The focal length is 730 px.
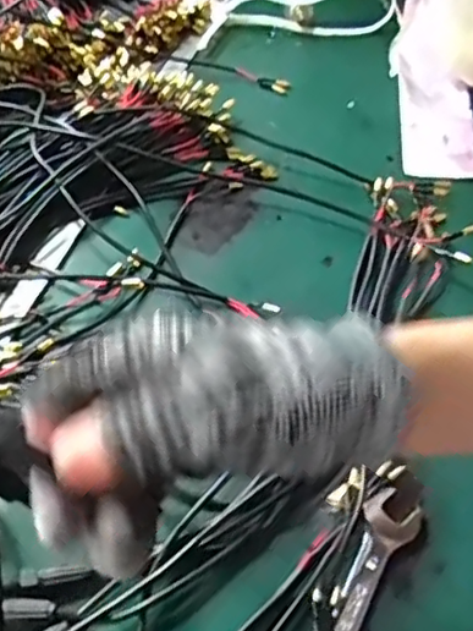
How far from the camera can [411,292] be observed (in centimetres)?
43.3

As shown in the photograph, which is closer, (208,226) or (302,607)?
(302,607)

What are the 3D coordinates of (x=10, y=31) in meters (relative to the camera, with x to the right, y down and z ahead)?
(-0.164, -0.206, 0.509)

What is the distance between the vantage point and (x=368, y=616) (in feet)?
1.096

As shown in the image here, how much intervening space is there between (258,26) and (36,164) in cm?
24.4

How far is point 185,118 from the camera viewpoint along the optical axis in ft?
1.595

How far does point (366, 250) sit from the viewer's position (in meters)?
0.452

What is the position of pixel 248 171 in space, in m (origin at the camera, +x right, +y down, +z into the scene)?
(0.007, -0.096, 0.487)

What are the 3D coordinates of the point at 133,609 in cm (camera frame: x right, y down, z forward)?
(-4.6, 12.9, 32.4)

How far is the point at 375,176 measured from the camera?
0.485 metres

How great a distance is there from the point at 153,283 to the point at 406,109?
0.736ft

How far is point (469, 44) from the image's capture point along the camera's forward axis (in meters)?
0.517

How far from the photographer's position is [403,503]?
1.191 ft

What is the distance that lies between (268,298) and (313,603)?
0.169m

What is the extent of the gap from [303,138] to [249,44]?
0.132 meters

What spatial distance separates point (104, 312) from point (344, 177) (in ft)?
0.598

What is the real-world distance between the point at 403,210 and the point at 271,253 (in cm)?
9.0

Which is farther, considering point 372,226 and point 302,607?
point 372,226

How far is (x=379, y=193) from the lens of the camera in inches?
18.68

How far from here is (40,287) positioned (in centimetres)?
42.5
